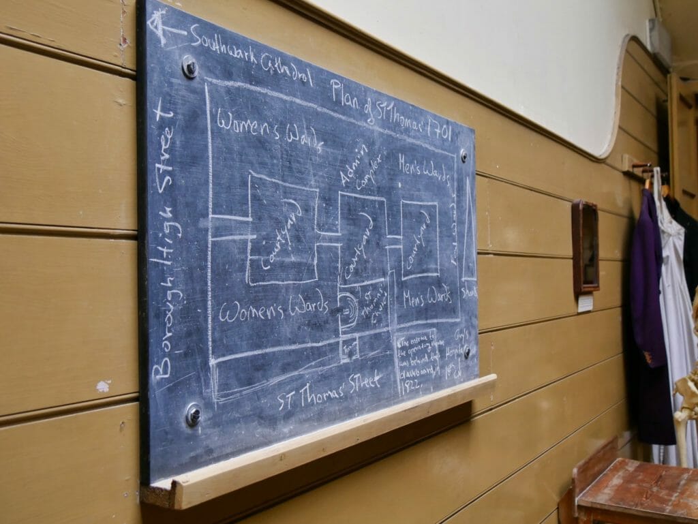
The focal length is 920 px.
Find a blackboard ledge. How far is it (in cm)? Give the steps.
Pixel: (302, 449)
Edges: (146, 502), (495, 379)
Apparent size = √((495 - 146)² + (502 - 379)²) = 370 px
Real size ≈ 79.5 cm
Distance = focal length · real size / apparent size = 920 · 79.5 / 370 = 197.7 cm
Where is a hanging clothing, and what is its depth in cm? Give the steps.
Pixel: (648, 331)
Edges: (644, 189), (652, 442)
Apparent size = √((652 - 644)² + (442 - 189)²) = 253 px
Real size ≈ 104.4 cm
Distance = focal length · real size / apparent size = 920 · 104.4 / 253 = 379.6 cm
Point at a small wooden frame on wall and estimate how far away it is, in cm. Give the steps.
Pixel: (585, 247)
Edges: (583, 200), (585, 292)
Apparent size = √((585 - 583)² + (292 - 200)²) = 92 px
Real size ≈ 33.9 cm
Distance = focal length · real size / apparent size = 920 · 33.9 / 92 = 339.0 cm
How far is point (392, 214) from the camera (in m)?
2.300
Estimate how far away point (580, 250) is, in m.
3.333
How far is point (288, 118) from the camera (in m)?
2.050
